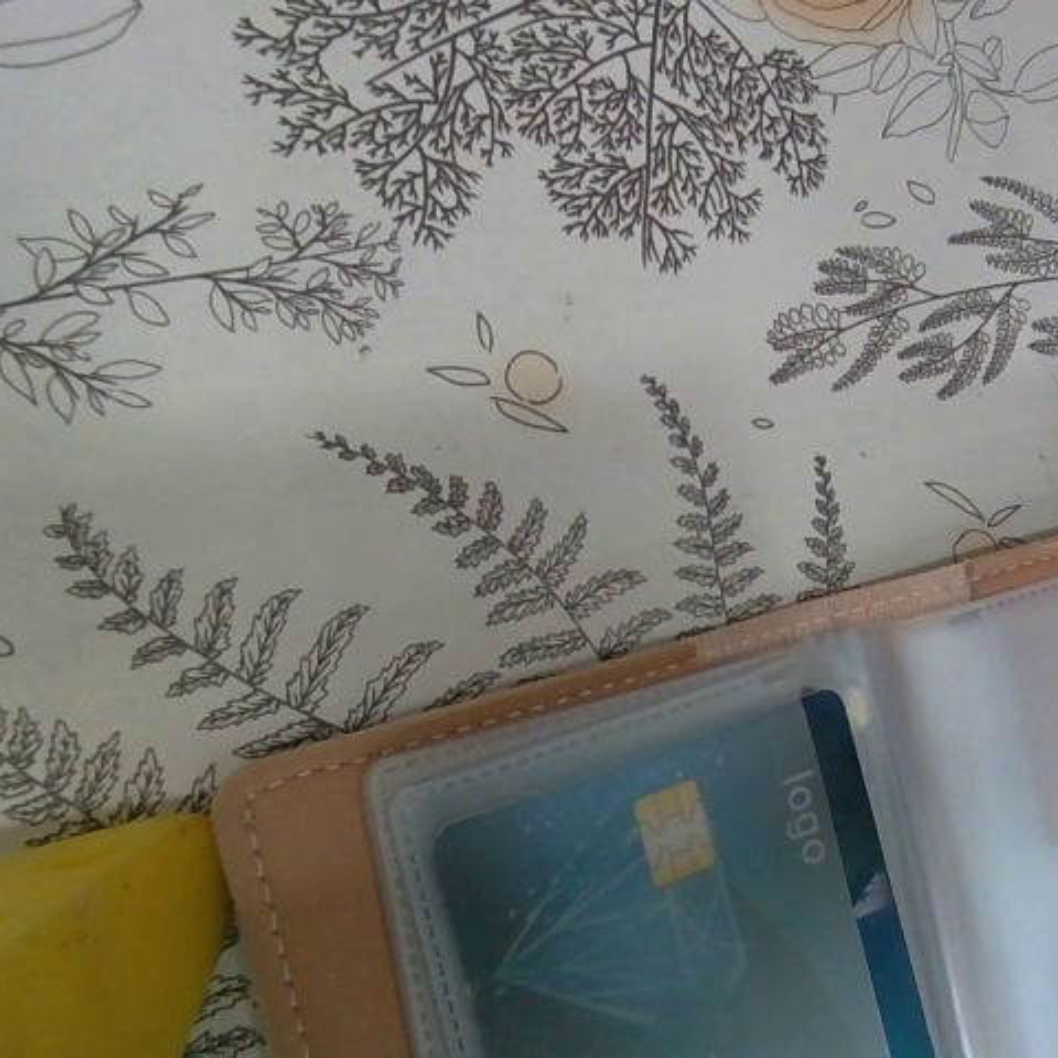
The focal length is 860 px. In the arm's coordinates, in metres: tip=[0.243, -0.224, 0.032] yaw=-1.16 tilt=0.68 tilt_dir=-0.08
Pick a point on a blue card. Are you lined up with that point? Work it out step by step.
Blue card: pixel (671, 904)
Where the gripper would land, going straight down: (602, 817)
Gap right in the picture ≈ 0.009 m
Gap up in the picture ≈ -0.012 m
Picture right, in the arm's axes = (cos(yaw), sin(yaw)) = (cos(-1.16), sin(-1.16)) = (0.399, -0.917)
Picture up, in the arm's axes = (-sin(yaw), cos(yaw)) = (0.917, 0.399)
Move = gap right · picture right + gap up · picture up = 0.009 · (0.399, -0.917) + (-0.012) · (0.917, 0.399) = (-0.007, -0.013) m
Goal = tip + move = (0.243, -0.224) + (-0.007, -0.013) = (0.236, -0.237) m
Distance to move = √((-0.007)² + (-0.013)²) = 0.015 m
Lined up (within 0.02 m)? 0.015 < 0.02, so yes
